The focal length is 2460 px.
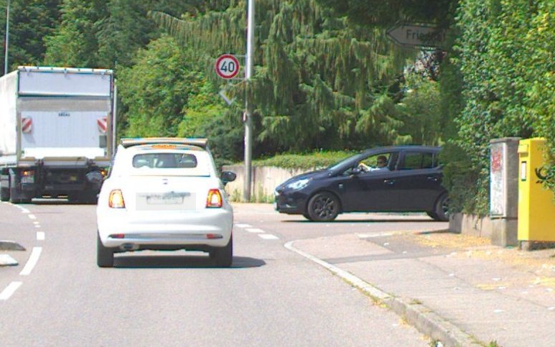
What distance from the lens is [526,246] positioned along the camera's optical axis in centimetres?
3001

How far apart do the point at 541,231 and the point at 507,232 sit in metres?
3.02

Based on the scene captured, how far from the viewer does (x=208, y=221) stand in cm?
2850

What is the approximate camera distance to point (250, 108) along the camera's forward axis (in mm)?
63185

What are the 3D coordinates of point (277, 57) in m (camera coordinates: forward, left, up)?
(64.24, 0.01, 3.02)

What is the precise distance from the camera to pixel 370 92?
61382mm

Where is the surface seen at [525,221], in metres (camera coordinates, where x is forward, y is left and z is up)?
(30.25, -3.06, -0.59)

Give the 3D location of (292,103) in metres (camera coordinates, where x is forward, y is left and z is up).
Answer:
(59.80, -0.36, 1.69)

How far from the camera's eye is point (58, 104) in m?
65.8

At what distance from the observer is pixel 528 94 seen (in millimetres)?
30912

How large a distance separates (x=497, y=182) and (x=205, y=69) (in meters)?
39.9

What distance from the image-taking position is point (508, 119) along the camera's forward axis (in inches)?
1251

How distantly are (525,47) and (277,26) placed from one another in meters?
32.6

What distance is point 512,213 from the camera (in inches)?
1284

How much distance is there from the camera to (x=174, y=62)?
75.2 metres

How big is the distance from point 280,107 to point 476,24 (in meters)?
28.2

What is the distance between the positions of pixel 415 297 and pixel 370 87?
1551 inches
